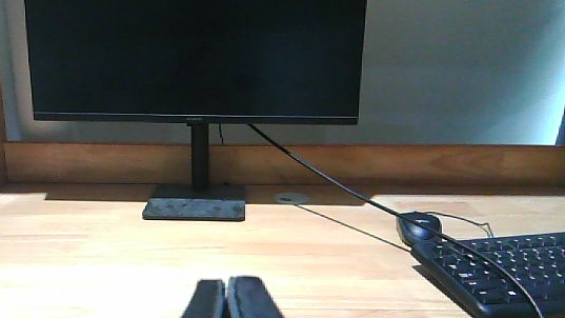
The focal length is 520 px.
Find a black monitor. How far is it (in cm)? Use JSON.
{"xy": [195, 35], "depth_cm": 85.3}
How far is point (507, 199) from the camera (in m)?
0.98
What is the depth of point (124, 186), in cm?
103.7
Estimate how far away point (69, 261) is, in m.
0.71
